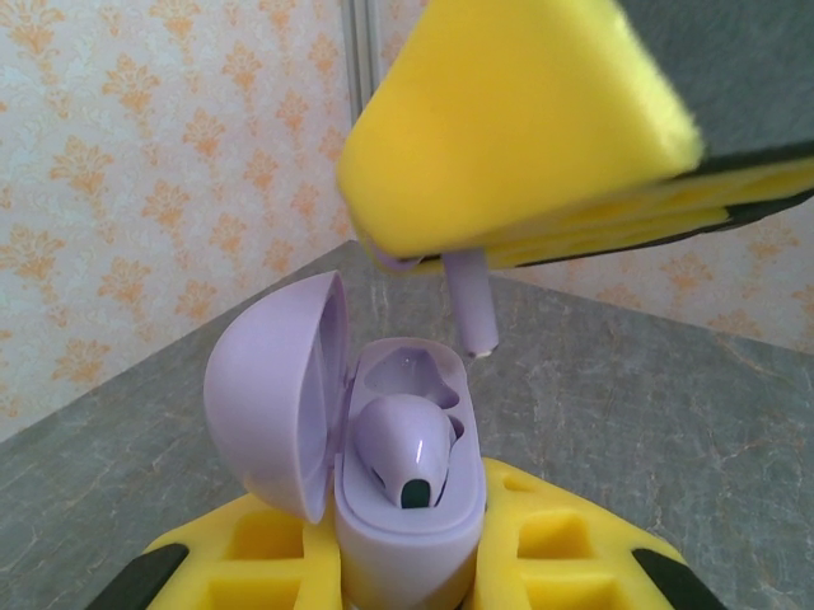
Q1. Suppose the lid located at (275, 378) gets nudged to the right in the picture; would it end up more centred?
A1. yes

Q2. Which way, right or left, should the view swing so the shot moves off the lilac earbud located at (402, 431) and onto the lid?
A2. left

